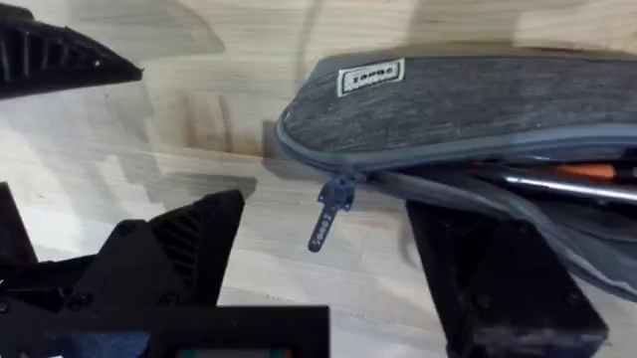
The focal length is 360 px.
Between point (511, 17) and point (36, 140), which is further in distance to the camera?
point (36, 140)

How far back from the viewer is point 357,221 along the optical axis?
28.3 cm

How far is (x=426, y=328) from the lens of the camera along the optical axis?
304 mm

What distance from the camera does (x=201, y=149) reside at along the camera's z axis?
0.295m

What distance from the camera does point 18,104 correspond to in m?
0.327

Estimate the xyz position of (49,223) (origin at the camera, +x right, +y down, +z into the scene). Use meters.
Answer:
(-0.284, 0.051, 0.376)

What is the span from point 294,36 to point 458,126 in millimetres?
137

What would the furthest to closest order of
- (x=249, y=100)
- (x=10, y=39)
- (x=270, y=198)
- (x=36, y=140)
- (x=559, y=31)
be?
(x=36, y=140), (x=270, y=198), (x=249, y=100), (x=559, y=31), (x=10, y=39)

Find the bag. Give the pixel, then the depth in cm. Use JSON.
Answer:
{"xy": [468, 99], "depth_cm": 16.1}

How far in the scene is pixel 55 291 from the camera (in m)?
0.186

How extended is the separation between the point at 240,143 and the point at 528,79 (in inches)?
7.83

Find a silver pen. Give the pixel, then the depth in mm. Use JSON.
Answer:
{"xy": [567, 184], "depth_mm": 207}

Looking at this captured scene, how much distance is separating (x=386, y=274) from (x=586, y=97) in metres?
0.196

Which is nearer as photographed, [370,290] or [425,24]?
[425,24]

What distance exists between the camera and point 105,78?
17.9 cm

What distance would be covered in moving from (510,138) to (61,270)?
0.237 m

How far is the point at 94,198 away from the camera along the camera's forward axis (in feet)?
1.137

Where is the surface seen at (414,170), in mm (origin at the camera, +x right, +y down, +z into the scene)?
(47, -2, 188)

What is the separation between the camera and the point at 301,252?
308mm
